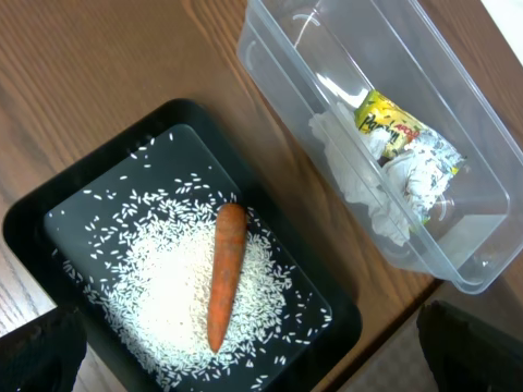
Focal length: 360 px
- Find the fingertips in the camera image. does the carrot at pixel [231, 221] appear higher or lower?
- Higher
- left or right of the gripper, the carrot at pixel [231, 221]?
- Left
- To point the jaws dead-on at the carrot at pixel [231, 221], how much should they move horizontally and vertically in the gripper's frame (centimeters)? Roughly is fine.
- 2 cm left / 9 cm down
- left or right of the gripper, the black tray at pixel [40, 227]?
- Left
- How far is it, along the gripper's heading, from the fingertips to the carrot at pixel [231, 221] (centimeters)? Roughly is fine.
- 20 cm
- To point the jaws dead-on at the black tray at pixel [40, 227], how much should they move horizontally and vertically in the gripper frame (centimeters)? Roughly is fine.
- 18 cm left / 8 cm down
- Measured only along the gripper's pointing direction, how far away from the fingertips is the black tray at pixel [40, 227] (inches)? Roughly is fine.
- 7 in
